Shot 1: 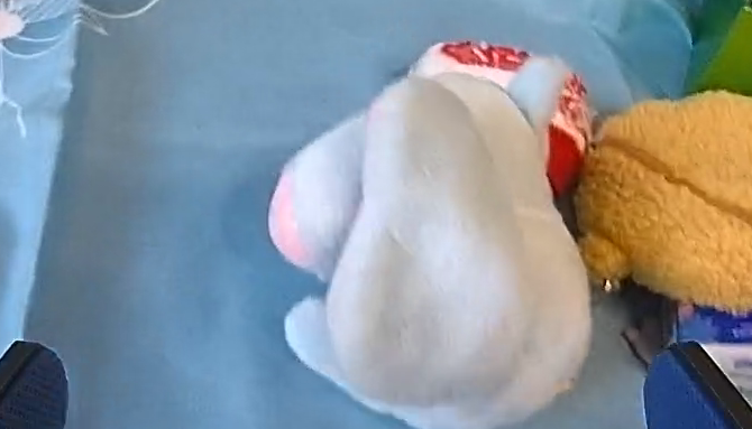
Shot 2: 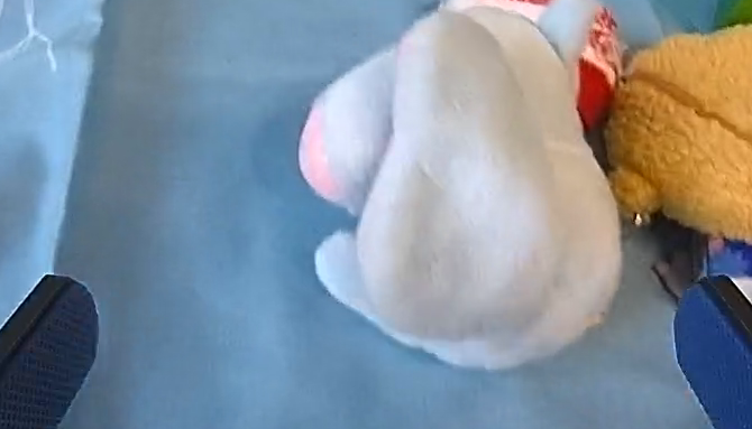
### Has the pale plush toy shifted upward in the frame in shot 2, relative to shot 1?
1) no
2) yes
2)

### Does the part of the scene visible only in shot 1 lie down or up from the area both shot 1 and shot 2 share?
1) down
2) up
2)

